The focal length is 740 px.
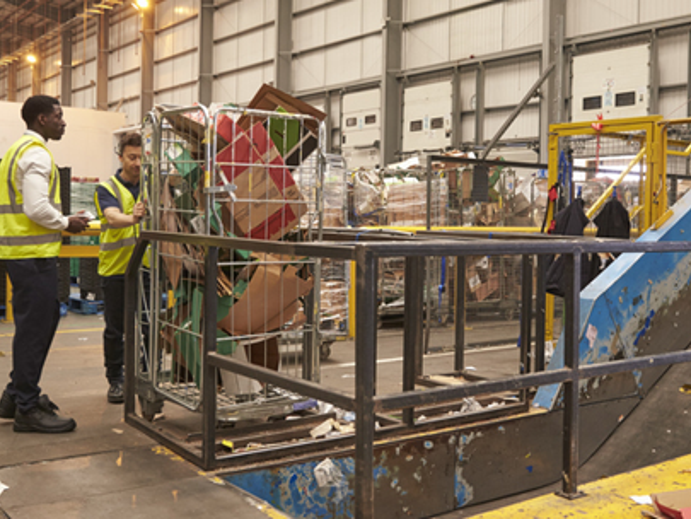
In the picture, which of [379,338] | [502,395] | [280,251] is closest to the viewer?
[280,251]

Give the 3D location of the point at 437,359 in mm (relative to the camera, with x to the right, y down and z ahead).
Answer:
(984, 1064, 7837)

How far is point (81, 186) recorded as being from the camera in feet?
50.0

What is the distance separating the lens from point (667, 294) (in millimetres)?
4953

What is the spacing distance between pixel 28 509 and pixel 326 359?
4716 millimetres

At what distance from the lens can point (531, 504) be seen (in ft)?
10.1

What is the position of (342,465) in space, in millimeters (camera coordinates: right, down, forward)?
(-16, 1107, 3994)

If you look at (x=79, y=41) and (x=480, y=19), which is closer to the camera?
(x=480, y=19)

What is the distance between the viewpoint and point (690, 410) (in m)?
4.59

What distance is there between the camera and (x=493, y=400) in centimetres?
564

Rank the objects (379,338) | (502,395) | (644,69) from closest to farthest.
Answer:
1. (502,395)
2. (379,338)
3. (644,69)

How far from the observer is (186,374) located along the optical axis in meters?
4.22

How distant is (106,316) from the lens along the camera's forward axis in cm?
530

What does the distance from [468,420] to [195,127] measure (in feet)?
8.01

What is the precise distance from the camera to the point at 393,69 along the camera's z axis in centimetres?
1849

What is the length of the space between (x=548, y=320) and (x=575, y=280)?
4386mm

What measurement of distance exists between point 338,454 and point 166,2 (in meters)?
25.8

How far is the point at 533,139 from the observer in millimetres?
15522

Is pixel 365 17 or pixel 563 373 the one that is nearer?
pixel 563 373

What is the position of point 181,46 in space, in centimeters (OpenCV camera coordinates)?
(-566, -738, 2615)

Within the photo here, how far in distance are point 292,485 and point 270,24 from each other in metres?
20.2

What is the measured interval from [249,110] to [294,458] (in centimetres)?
188

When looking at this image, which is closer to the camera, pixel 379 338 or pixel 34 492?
pixel 34 492
